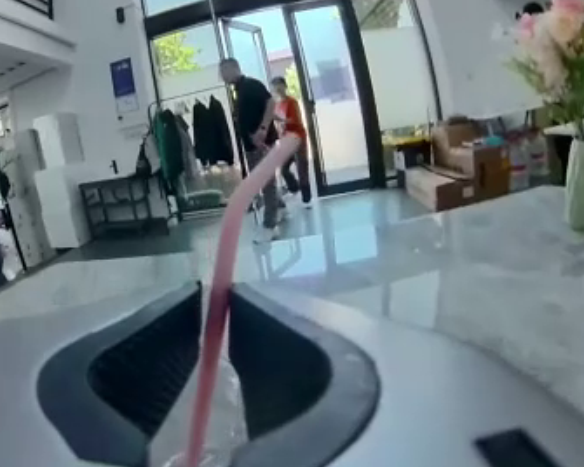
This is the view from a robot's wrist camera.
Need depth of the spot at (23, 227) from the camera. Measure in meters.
Its depth is about 2.18 meters.

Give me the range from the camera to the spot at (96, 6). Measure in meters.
Estimated at 1.75 meters.

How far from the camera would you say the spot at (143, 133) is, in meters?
I'd say 2.48 meters.

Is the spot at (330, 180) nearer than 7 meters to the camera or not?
yes

